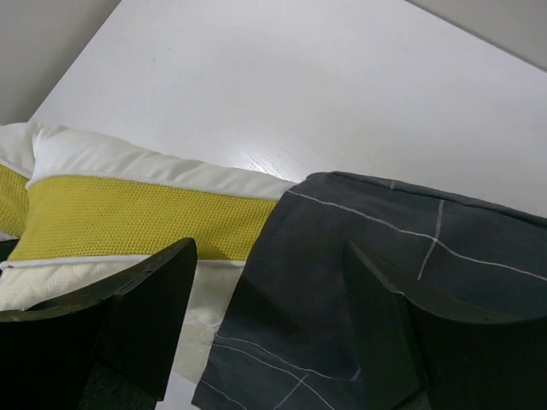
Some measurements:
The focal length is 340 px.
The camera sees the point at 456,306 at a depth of 3 inches.
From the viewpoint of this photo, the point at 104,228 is 7 inches away.
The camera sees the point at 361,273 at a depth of 4 inches.
